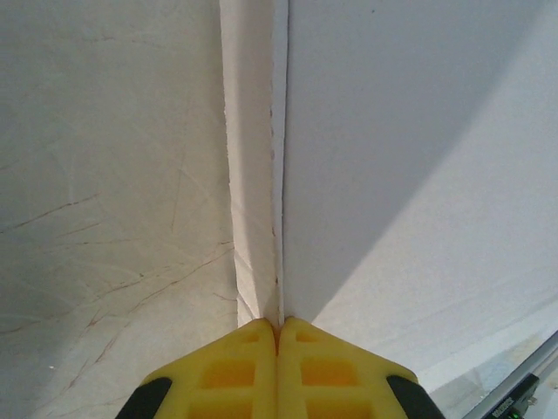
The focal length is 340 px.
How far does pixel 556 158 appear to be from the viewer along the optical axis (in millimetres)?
198

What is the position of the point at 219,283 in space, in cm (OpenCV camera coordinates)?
(-1.7, 2.3, 10.8)

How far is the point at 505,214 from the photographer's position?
0.625ft

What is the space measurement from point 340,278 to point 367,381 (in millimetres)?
73

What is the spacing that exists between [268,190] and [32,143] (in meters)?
0.06

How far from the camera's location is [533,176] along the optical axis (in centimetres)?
19.2

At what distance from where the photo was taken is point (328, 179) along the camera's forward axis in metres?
0.11

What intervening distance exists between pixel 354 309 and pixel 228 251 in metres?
0.07

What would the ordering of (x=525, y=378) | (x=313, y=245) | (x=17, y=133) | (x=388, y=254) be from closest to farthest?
(x=17, y=133)
(x=313, y=245)
(x=388, y=254)
(x=525, y=378)

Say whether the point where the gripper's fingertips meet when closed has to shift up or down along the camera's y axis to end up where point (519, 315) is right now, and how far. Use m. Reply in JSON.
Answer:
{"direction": "down", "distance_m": 0.054}

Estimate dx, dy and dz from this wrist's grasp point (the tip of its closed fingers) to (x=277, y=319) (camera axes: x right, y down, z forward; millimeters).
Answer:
(0, -5, 0)

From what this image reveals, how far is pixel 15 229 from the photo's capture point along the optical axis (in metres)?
0.07

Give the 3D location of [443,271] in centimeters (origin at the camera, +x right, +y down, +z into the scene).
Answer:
(8.9, 3.2, 17.9)

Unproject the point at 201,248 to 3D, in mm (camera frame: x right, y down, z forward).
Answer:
(-21, 11, 100)

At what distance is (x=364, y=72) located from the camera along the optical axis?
4.19 inches

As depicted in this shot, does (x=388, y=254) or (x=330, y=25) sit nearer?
(x=330, y=25)

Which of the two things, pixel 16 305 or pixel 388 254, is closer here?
pixel 16 305

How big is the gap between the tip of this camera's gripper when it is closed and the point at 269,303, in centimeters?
1.0

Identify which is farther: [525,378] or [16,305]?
[525,378]

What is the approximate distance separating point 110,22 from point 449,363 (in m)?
0.28

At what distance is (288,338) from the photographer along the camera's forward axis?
0.08 metres

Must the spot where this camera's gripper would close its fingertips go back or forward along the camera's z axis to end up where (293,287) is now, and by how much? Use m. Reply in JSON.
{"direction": "forward", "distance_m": 0.027}

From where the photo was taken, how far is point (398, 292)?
0.531 ft

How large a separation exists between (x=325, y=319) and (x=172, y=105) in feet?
0.33

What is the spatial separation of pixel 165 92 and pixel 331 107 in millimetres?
50

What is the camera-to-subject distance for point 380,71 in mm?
110

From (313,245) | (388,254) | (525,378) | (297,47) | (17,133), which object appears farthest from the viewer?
(525,378)
